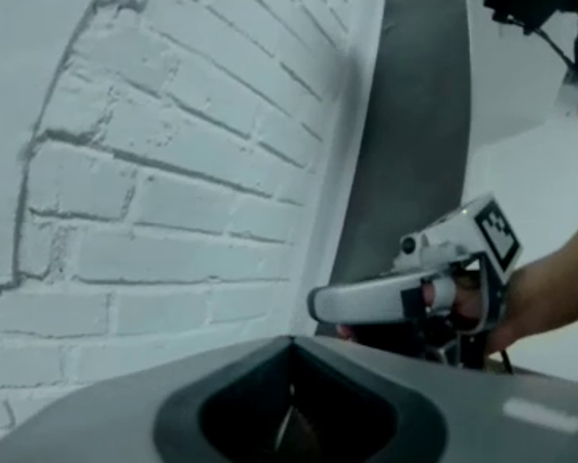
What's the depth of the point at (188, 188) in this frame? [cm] 26.1 cm.
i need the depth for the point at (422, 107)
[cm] 41.3 cm.
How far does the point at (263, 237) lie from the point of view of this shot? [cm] 37.5 cm.
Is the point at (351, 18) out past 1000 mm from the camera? No.
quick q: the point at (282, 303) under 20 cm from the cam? No.
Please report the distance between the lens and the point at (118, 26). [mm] 153 mm.
